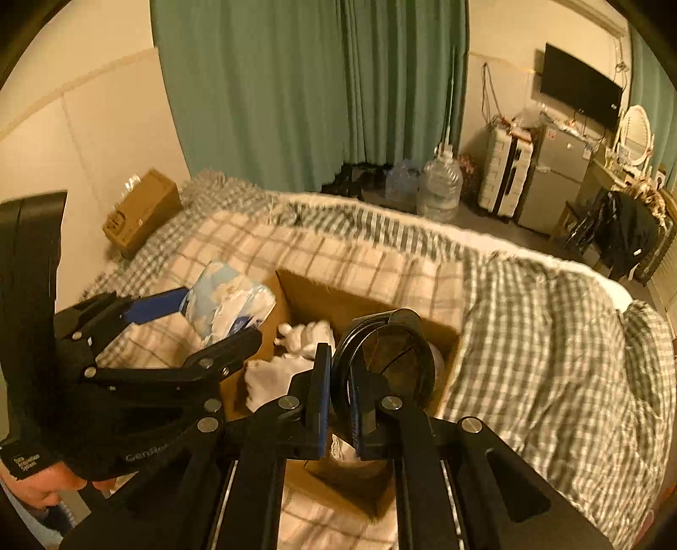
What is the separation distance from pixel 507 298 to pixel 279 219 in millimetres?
441

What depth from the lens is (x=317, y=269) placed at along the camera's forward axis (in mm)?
401

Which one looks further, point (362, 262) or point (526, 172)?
point (526, 172)

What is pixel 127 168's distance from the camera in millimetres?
518

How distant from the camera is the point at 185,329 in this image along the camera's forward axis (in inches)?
14.09

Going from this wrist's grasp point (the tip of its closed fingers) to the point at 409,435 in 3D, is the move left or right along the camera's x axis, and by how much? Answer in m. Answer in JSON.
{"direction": "right", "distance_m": 0.018}

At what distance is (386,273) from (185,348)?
1.098ft

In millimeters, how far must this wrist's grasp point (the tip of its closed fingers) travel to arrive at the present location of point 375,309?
144

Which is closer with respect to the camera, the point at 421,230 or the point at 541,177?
the point at 421,230

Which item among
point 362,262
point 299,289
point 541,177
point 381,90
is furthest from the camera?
point 381,90

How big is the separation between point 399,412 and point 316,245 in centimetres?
38.3

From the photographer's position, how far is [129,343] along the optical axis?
32.5 cm

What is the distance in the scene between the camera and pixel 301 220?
49.6cm

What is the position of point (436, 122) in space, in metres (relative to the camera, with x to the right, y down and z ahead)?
(0.758, -1.212, 1.608)

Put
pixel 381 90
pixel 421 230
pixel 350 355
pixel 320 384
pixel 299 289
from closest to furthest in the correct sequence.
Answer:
pixel 320 384 → pixel 350 355 → pixel 299 289 → pixel 421 230 → pixel 381 90

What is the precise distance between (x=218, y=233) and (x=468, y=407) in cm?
48.8

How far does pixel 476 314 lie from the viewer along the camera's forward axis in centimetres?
32.2

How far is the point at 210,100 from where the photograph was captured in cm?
82.0

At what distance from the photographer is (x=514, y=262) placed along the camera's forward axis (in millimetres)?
383

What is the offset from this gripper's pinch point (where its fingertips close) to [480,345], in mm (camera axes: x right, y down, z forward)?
(183, 46, 162)

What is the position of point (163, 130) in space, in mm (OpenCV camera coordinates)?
(-577, -500, 604)

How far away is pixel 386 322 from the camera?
117mm

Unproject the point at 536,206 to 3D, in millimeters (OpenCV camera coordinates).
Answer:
(1457, -549, 1428)

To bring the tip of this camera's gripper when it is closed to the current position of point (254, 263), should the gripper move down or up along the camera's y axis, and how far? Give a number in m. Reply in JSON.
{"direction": "up", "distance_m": 0.066}

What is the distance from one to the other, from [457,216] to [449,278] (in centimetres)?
154.5

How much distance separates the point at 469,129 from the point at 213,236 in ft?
6.653

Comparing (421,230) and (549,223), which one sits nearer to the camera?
(421,230)
